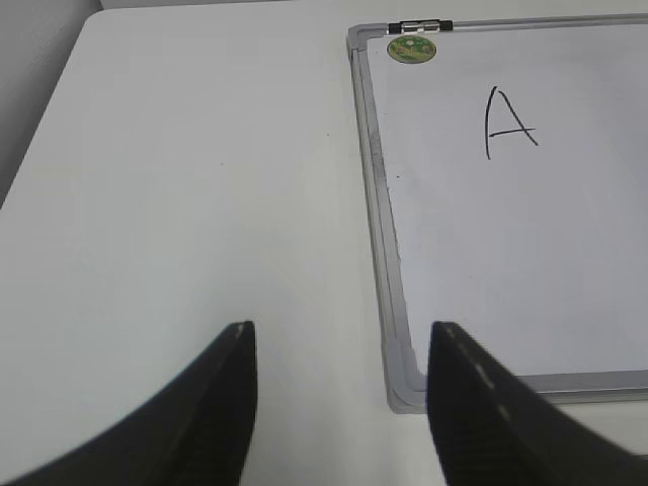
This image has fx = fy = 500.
Looking at the white table seen at (193, 203) and the surface at (259, 315), the one further back is the white table seen at (193, 203).
Relative to the camera, the surface at (467, 35) sits at a depth of 57.4 centimetres.
The camera sees the surface at (448, 354) at a depth of 10.0 centimetres.
The surface at (166, 233) appears at a camera distance of 42.6 centimetres.
Along the optical axis, the surface at (51, 75) lies beyond the surface at (299, 387) by 25.3 centimetres.
The surface at (608, 147) has a depth from the camera of 45.8 centimetres.
